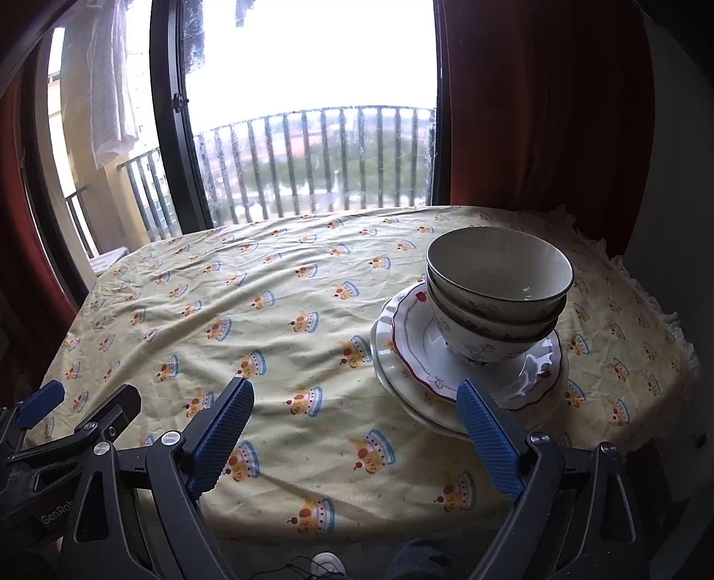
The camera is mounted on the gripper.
Q1. I want the depth gap: how far behind the point at <184, 364> is the yellow cloth-covered table seen at <267, 312>?
A1. 7.1 centimetres.

Q2. I want the depth gap: how far behind the point at <470, 409> is the point at <299, 345>?
A2. 21.2 centimetres.

Q3. I want the depth gap: how far behind the point at <358, 322> is the point at <496, 140>?
A3. 16.6 centimetres.

Q4. How far away from the viewer does the point at <272, 140> sit?
A4. 65.1 centimetres.

Q5. Where along the depth axis is the point at <356, 149>, counting from the camera?
A5. 69.6 centimetres.

Q6. dist the yellow cloth-covered table seen at <267, 312> to the point at <184, 364>?
A6. 13.1 centimetres.

Q7. Quick check: how far is the point at <272, 140> from the point at <356, 149>?
A7. 24.1 centimetres.

Q8. What's the as-the-crow-flies distance from the point at <358, 322> to the point at <299, 345>?
A8. 7.6 centimetres.

